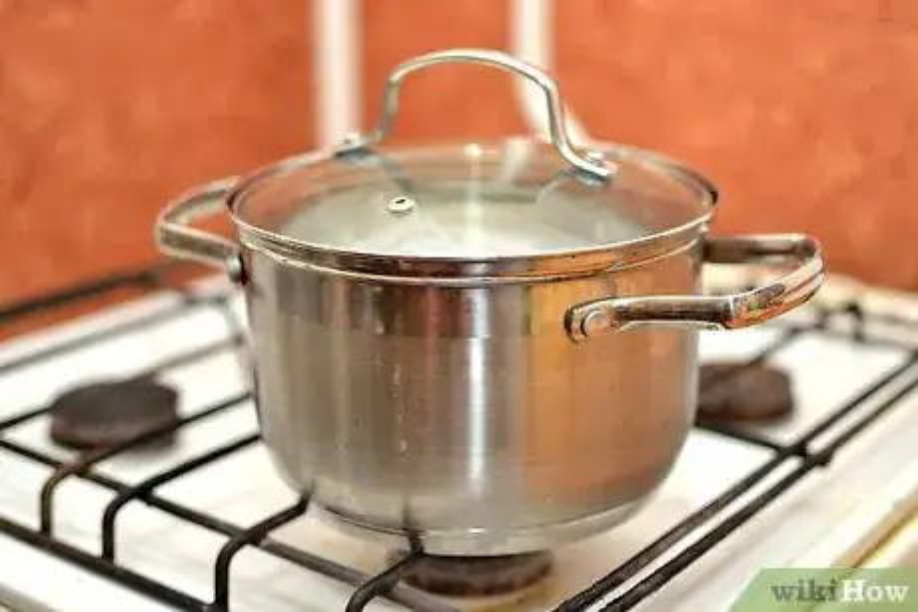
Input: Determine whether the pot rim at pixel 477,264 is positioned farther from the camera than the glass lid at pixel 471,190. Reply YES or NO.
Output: NO
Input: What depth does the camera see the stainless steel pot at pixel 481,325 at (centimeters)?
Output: 80.6 centimeters
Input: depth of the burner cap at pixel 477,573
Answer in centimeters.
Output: 89.7 centimeters
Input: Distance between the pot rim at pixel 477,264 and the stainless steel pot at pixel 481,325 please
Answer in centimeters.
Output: 2.8 centimeters
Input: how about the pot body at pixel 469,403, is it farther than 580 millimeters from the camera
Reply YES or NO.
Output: YES
